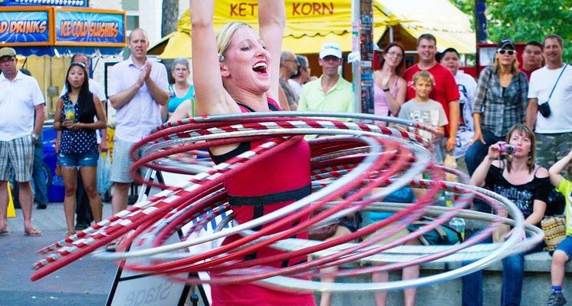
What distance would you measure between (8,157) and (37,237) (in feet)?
3.40

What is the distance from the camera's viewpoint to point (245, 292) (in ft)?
12.0

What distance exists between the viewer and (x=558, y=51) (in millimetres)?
9141

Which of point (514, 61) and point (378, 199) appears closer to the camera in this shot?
point (378, 199)

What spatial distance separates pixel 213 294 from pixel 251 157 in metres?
0.70

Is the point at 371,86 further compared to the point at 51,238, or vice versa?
the point at 51,238

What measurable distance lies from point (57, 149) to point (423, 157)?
726 centimetres

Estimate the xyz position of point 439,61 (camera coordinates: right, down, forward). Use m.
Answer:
(1.93, -1.14, 11.29)

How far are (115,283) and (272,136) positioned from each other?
8.06 feet

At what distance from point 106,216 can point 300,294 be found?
8.87 meters

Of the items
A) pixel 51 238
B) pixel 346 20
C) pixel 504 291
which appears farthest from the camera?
pixel 346 20

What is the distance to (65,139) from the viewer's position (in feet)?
32.4

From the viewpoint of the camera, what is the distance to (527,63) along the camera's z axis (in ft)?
33.1

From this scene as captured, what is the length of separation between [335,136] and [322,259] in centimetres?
102

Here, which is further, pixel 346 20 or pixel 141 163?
pixel 346 20

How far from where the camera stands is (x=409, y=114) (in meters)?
8.34

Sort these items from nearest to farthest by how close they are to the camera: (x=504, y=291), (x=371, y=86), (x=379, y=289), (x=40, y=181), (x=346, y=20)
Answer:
(x=379, y=289), (x=504, y=291), (x=371, y=86), (x=40, y=181), (x=346, y=20)

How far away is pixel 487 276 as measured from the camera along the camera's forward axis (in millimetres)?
7062

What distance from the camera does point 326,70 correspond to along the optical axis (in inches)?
351

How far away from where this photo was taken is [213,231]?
4902 mm

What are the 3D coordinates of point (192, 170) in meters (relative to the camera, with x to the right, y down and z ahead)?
(-0.48, 0.09, 4.67)

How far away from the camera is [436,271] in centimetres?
700

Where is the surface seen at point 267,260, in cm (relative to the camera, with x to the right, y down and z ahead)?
(-7, 40, 338)
